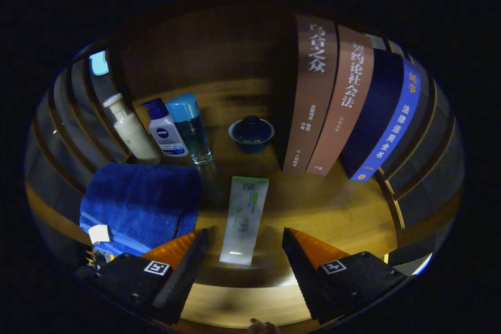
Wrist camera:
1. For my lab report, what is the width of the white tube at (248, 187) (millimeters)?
Looks like 43mm.
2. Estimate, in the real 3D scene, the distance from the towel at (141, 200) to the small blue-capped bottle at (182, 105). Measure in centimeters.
Close to 14cm.
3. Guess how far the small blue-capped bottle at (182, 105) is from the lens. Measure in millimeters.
I'd say 157mm.
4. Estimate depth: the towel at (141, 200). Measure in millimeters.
The camera is 147mm from the towel at (141, 200).
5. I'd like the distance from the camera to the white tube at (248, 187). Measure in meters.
Roughly 0.23m from the viewpoint.
